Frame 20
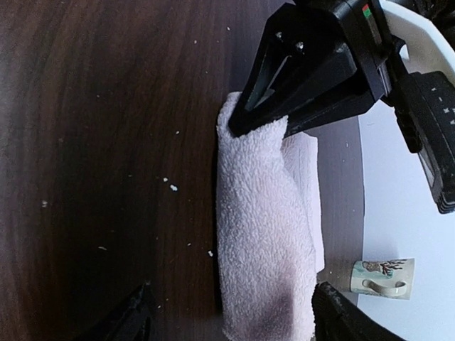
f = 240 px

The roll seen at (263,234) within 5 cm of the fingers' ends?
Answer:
yep
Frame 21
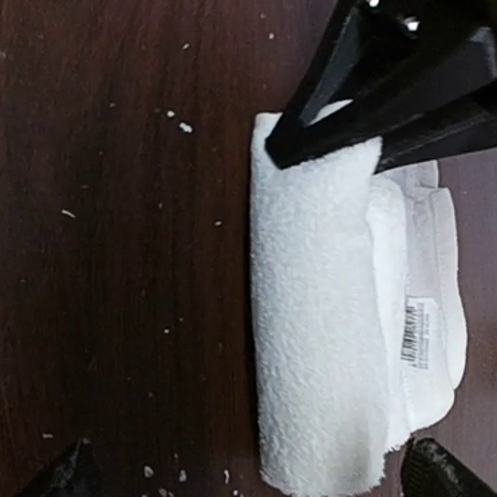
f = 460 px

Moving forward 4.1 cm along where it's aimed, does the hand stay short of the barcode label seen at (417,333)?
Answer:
yep
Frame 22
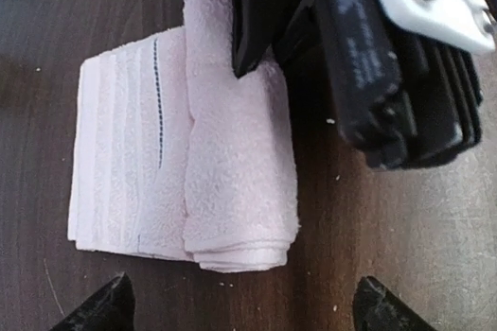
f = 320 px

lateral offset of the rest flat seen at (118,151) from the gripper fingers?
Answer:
left: 9 cm
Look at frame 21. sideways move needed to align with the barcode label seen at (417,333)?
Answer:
right: 7 cm
